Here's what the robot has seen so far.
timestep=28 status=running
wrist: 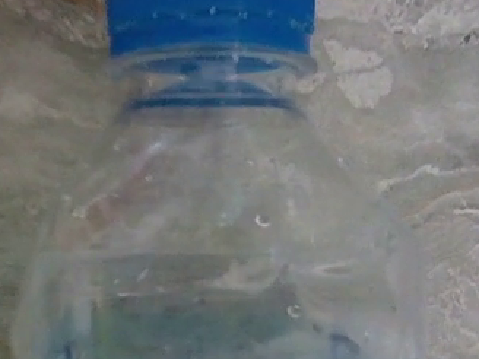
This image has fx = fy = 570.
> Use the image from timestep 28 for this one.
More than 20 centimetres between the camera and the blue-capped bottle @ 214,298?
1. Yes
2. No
2
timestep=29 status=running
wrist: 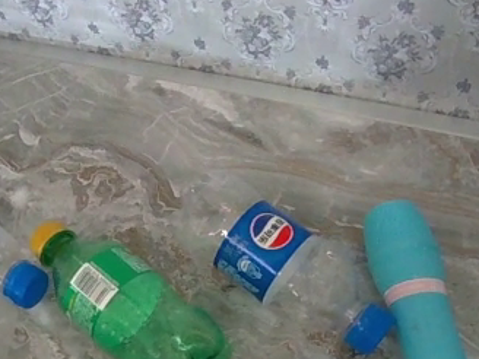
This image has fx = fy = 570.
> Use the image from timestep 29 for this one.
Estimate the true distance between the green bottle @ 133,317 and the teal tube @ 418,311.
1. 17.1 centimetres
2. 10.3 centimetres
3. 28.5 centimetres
1
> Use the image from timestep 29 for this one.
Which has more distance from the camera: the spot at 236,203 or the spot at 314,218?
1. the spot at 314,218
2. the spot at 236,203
1
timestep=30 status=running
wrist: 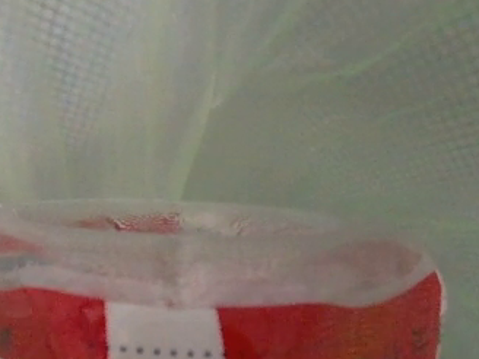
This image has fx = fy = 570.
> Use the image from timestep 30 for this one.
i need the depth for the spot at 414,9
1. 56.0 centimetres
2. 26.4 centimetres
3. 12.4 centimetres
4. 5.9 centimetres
3
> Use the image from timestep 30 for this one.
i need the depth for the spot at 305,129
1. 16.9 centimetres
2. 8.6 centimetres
1
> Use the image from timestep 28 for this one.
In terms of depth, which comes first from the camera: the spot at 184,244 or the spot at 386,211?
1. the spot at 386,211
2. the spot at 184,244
2
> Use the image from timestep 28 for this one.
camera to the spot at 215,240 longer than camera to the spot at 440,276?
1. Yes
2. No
2
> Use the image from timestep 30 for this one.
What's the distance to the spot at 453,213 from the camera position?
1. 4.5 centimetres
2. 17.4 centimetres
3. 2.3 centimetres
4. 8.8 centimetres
2
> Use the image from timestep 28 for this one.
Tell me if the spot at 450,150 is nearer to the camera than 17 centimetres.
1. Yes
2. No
1
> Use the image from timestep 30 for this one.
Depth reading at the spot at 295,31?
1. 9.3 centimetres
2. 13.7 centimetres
2
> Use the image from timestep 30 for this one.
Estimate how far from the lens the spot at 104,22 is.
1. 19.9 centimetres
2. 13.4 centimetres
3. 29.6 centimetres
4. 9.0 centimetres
2
